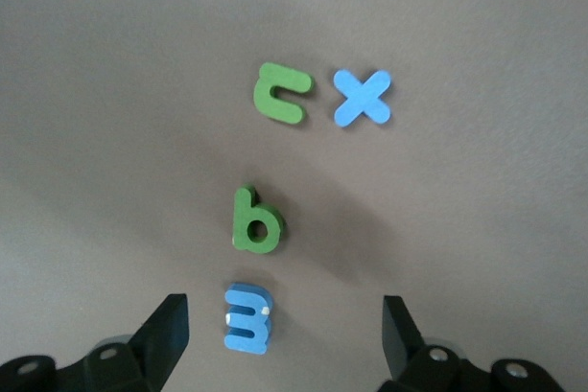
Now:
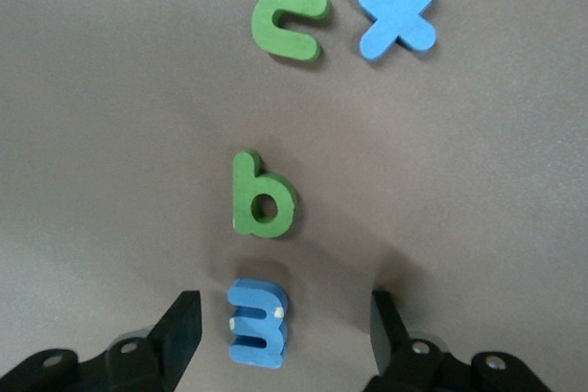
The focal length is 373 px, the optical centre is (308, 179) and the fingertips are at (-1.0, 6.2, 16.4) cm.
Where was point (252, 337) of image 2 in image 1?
[243, 329]
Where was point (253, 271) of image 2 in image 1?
[247, 278]
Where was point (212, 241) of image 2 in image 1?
[215, 253]
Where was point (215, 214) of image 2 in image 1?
[218, 233]
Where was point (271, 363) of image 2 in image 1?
[258, 350]
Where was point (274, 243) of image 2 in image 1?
[264, 257]
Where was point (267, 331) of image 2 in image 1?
[255, 325]
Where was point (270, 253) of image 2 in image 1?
[261, 264]
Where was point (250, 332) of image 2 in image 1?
[242, 325]
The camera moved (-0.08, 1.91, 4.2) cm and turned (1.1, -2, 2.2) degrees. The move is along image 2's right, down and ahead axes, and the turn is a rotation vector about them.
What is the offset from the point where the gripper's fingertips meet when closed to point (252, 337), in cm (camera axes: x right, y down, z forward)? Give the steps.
In image 1: (243, 329)
Lens distortion: small, but the shift is too small to rely on once the turn is undone
Depth by eye ~ 16.2 cm
Right of the camera = (x - centre x) * depth / focal length = (252 - 308) * 16.2 / 373 = -2.4 cm
Down from the camera = (y - centre y) * depth / focal length = (337 - 179) * 16.2 / 373 = 6.9 cm
Offset = (right, down, depth) - fingertips = (-2.4, 6.9, 16.2) - (-1.0, 6.2, 16.4) = (-1.4, 0.7, -0.2) cm
Would closing now pinch that exact spot? yes
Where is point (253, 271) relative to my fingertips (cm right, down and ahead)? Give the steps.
In image 1: (247, 278)
Lens distortion: small
Without the rotation = (247, 278) rotated by (-1.1, 2, -2.2) degrees = (264, 287)
Parallax in y = 287 - 271 = 16 px
Pixels from centre = 287 - 179 = 108 px
Depth = (focal length * move down - pixels from centre * move ahead) / parallax = (373 * 1.91 - 108 * 4.2) / 16 = (712.43 - 453.6) / 16 = 258.83 / 16 = 16.2 cm
Right of the camera = (x - centre x) * depth / focal length = (253 - 308) * 16.2 / 373 = -2.4 cm
Down from the camera = (y - centre y) * depth / focal length = (271 - 179) * 16.2 / 373 = 4.0 cm
Offset = (right, down, depth) - fingertips = (-2.4, 4.0, 16.2) - (-1.0, 6.2, 16.4) = (-1.4, -2.2, -0.2) cm
Would closing now pinch that exact spot? no
